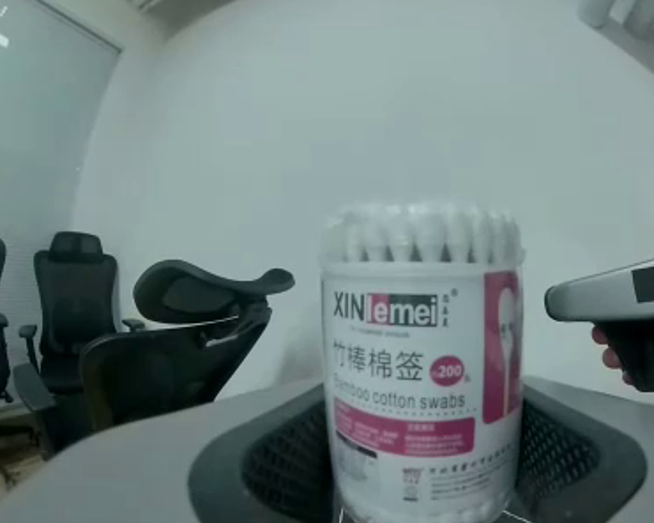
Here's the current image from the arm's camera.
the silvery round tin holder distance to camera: Not visible
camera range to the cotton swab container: 6.5 cm
